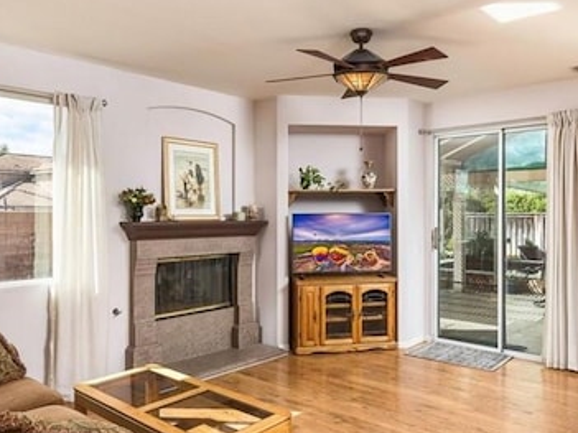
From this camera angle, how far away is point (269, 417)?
2770 millimetres

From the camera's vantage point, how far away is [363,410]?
3754 millimetres

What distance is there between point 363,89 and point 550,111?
2.44 m

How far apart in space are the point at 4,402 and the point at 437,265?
4.40m

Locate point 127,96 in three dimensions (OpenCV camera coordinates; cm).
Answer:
(-141, -106, 463)

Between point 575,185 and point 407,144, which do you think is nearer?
point 575,185

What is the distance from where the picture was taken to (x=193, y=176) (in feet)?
17.1

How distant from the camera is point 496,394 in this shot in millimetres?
4029

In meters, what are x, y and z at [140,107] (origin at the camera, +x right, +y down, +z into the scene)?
(-1.33, -0.98, 4.74)

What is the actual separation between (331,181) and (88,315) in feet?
9.65

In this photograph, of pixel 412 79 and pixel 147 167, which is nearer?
pixel 412 79

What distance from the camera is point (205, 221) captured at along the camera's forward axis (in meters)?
5.08

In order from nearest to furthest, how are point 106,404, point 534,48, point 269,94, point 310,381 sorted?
point 106,404 < point 534,48 < point 310,381 < point 269,94

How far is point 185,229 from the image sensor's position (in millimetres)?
4960

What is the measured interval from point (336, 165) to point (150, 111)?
2.16m

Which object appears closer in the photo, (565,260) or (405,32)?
(405,32)

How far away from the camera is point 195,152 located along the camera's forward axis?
5246 mm

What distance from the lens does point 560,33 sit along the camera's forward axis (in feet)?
11.2

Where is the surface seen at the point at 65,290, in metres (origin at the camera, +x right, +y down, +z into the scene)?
(-1.72, 0.57, 4.10)

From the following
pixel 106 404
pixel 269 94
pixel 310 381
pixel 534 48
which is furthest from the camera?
pixel 269 94

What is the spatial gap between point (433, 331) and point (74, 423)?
15.4ft

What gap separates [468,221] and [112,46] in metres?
3.90

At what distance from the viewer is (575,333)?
454 centimetres
